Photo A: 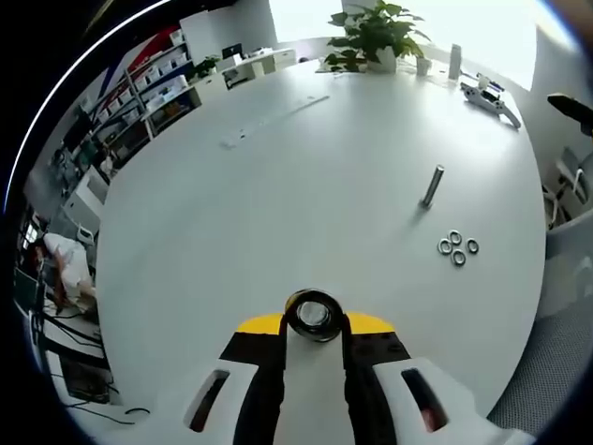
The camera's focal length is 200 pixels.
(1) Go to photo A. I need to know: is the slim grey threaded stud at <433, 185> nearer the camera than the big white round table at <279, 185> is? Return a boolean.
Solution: true
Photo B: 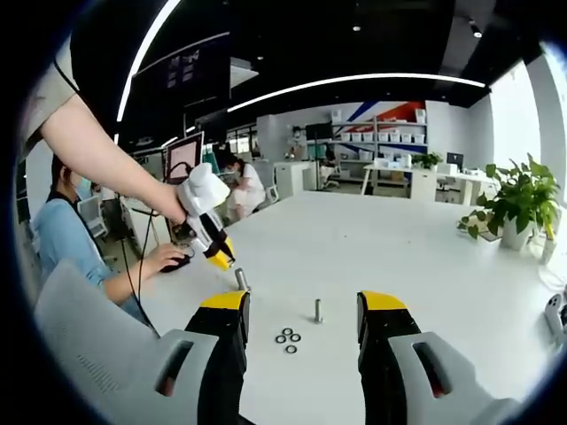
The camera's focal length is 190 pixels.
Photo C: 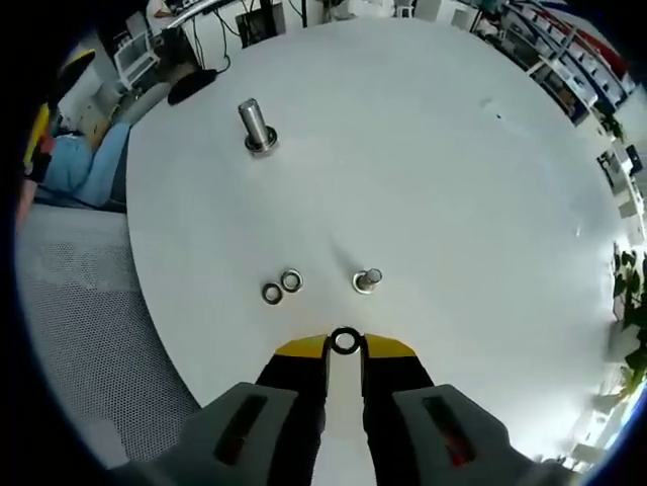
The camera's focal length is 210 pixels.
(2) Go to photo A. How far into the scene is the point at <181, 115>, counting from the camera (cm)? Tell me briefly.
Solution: 354.8 cm from the camera.
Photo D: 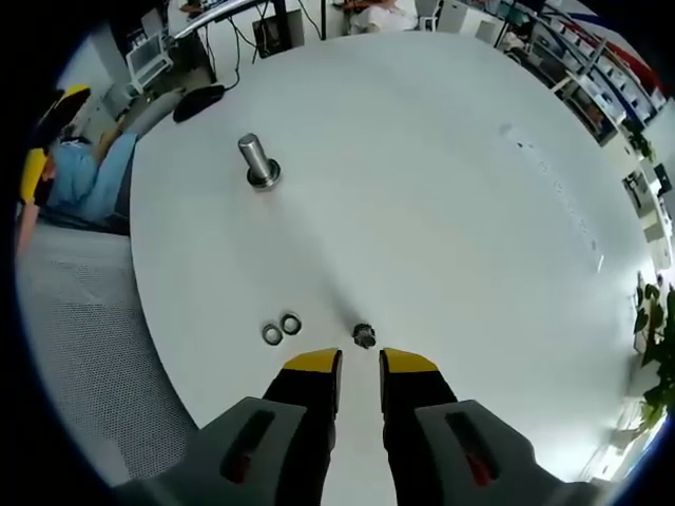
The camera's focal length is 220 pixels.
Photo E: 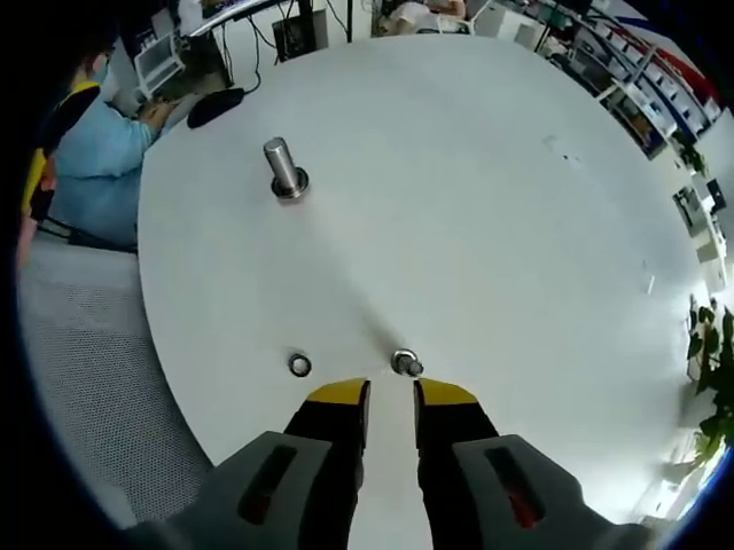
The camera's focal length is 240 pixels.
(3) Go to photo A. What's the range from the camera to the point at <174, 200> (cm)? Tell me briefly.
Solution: 32.7 cm.
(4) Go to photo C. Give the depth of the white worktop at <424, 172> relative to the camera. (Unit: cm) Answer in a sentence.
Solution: The white worktop at <424, 172> sits about 21.6 cm away.
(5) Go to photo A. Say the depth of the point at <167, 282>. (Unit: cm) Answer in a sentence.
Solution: The depth is 22.5 cm.
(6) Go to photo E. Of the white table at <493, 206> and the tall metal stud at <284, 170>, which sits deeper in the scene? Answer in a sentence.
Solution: I'd go with the white table.
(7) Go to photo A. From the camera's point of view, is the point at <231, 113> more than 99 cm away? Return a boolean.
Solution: false
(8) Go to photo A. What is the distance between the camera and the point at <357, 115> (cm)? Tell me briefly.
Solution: Somewhere near 36.5 cm.
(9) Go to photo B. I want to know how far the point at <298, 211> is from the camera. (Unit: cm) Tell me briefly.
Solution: Estimated at 94.8 cm.
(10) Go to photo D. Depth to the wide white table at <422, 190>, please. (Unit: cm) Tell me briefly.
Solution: Maybe 22.9 cm.
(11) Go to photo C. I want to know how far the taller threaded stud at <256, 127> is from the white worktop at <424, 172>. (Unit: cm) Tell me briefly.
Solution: Approximately 18.4 cm.
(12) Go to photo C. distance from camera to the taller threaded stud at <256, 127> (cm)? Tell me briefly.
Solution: About 17.7 cm.
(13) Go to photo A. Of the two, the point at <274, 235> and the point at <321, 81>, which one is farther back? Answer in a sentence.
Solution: That would be the point at <321, 81>.
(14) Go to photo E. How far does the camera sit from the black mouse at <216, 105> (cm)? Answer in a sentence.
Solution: Its depth is about 25.1 cm.
